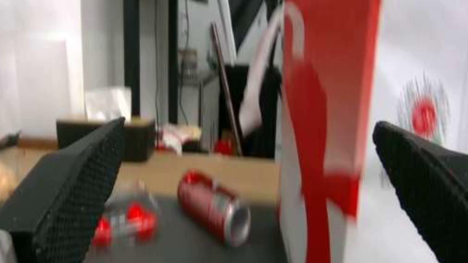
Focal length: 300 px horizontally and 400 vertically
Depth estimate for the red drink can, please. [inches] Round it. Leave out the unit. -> 18
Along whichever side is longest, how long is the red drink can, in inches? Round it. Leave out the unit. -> 6
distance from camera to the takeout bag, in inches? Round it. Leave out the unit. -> 9
